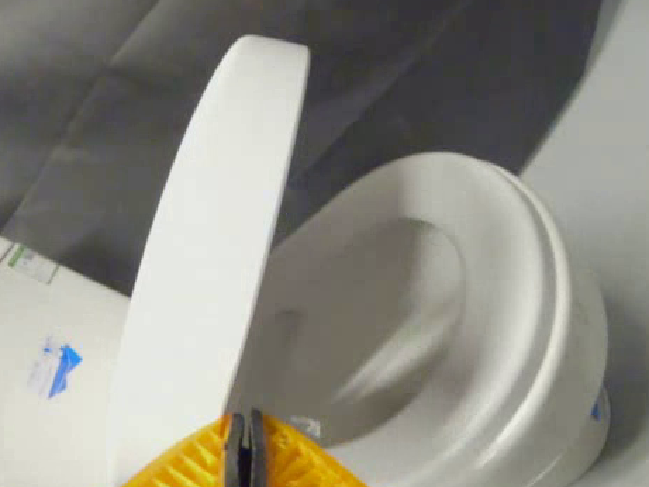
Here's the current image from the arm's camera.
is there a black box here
Nope.
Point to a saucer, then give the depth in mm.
This photo doesn't show any saucer.
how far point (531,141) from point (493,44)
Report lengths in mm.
About 210 mm.
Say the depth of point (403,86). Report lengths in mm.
About 662 mm.
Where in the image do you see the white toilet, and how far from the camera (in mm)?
(466,337), 223 mm
